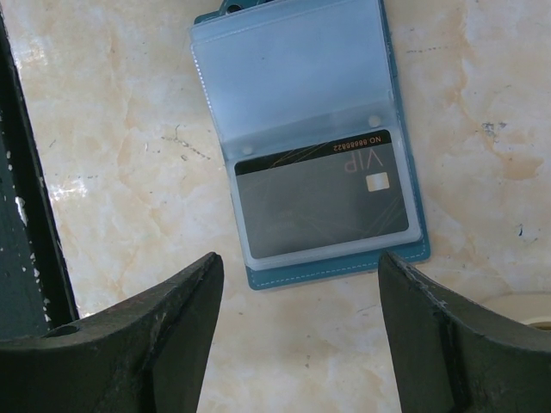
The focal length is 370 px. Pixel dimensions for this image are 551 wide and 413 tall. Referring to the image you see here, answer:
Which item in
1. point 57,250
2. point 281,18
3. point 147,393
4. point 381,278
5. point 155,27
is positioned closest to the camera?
point 147,393

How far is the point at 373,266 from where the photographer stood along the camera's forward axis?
0.663 feet

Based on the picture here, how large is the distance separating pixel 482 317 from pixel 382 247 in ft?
0.36

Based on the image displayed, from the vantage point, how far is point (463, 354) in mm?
68

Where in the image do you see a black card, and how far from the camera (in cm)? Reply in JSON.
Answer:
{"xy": [324, 202], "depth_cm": 19.5}

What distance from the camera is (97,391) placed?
0.207 feet

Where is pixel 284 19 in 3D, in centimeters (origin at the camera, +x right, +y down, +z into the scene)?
(0.5, -9.3, 18.5)

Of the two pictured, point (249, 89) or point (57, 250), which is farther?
point (57, 250)

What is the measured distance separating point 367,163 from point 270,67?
0.07m

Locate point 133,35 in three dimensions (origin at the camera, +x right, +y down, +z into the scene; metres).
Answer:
(-0.083, -0.100, 0.226)

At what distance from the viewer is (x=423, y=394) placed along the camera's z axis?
9.2cm

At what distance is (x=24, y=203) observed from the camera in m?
0.25

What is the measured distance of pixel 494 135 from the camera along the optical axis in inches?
7.45

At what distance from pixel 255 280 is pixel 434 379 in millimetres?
141

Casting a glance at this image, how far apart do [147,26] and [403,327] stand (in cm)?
21.4

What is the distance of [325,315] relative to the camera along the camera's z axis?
8.52 inches

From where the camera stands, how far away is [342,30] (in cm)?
18.2

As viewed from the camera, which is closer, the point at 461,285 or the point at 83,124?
the point at 461,285
